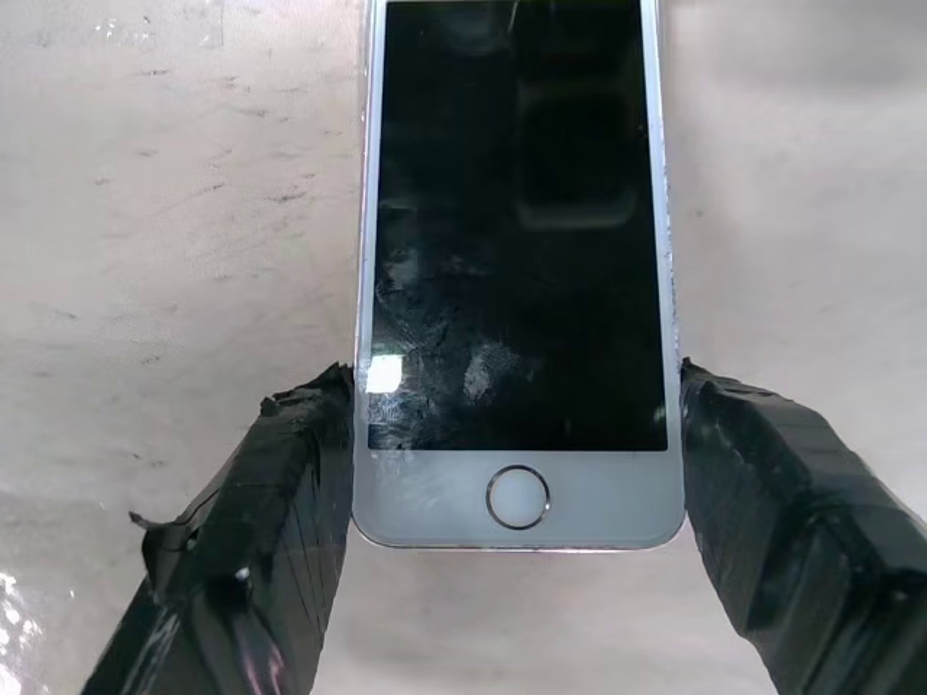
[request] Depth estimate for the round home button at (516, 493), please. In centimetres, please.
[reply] 9.3 cm
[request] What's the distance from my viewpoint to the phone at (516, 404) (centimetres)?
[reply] 9.5 cm
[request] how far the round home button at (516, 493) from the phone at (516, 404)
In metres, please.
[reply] 0.014 m
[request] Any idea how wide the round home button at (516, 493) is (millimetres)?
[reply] 10 mm
